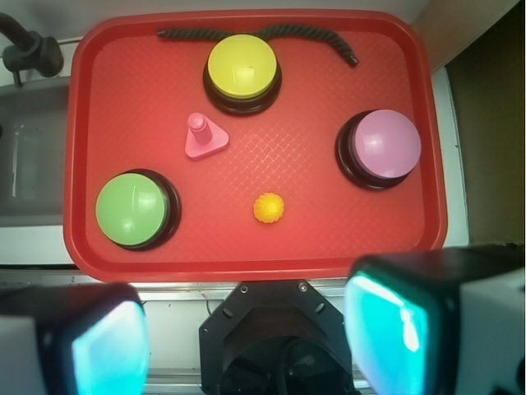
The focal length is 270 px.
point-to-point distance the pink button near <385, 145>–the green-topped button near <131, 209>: 25.6 cm
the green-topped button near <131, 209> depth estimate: 25.3 cm
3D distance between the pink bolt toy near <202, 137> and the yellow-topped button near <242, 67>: 8.3 cm
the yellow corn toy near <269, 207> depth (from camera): 27.7 cm
